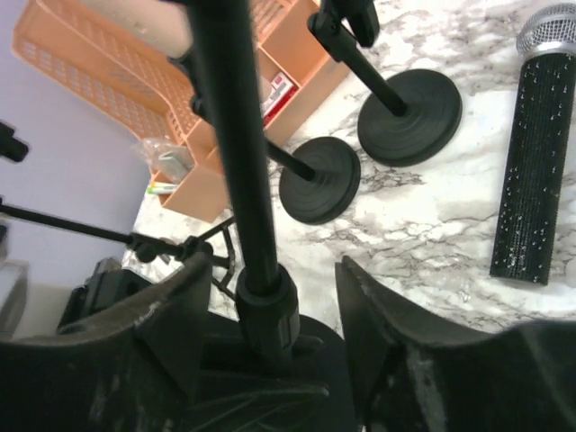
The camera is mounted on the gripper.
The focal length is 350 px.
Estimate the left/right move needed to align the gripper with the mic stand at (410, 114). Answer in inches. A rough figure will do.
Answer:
right by 5
